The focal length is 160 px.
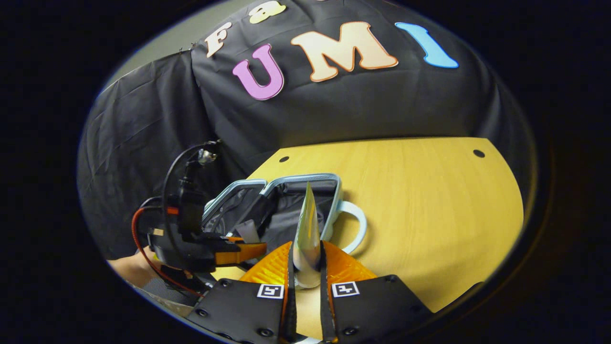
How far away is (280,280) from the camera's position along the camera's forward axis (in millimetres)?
77

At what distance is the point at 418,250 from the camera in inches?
8.11

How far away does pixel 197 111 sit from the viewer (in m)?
0.692

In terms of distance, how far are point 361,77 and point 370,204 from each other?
0.501 meters

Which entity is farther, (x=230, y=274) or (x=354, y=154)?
(x=354, y=154)

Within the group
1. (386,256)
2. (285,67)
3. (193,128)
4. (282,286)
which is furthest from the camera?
(193,128)

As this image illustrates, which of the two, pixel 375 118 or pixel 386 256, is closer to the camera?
pixel 386 256

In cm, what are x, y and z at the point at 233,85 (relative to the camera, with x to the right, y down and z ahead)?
(-36.9, -52.5, 59.8)

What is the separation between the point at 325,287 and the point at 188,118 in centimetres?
102.1

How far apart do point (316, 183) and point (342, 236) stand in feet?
0.571

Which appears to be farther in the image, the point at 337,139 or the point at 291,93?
the point at 337,139

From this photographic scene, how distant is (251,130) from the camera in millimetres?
755

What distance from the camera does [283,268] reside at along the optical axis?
91 mm

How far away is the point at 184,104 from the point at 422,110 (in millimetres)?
1196

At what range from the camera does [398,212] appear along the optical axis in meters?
0.302

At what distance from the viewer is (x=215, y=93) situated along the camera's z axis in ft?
2.128

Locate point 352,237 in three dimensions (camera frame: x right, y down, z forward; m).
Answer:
(0.103, 0.151, 0.296)

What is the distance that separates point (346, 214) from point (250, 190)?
1.185ft

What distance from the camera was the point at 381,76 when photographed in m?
0.394

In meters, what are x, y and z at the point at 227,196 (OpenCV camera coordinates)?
(-0.309, 0.093, 0.553)

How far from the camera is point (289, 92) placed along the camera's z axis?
555 millimetres

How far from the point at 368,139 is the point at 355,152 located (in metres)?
0.120

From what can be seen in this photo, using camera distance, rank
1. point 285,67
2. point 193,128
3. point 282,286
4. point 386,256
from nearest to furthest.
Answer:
point 282,286 → point 386,256 → point 285,67 → point 193,128
